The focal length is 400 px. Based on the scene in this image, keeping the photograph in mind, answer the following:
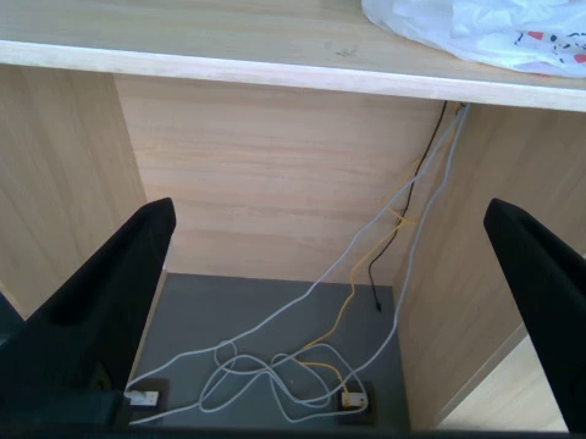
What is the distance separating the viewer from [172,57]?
272 mm

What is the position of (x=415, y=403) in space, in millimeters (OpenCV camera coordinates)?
(321, 479, 1039)

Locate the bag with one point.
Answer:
(536,29)

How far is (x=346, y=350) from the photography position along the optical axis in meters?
1.186

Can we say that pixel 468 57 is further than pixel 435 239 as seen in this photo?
No

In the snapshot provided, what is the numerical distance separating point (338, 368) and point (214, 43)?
103.6cm

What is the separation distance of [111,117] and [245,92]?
290mm

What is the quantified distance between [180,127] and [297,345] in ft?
2.265

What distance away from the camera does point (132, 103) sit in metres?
0.913

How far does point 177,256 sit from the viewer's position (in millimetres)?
1289

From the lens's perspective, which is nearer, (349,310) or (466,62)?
(466,62)

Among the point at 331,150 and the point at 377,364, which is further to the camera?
the point at 377,364

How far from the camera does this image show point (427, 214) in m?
1.043

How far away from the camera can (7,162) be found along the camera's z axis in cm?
56.4

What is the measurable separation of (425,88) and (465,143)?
2.134 feet

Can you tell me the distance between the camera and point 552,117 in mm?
591

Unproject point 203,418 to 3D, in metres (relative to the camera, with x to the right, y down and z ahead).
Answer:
(-0.234, 0.526, 1.065)

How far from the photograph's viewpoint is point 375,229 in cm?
113.5
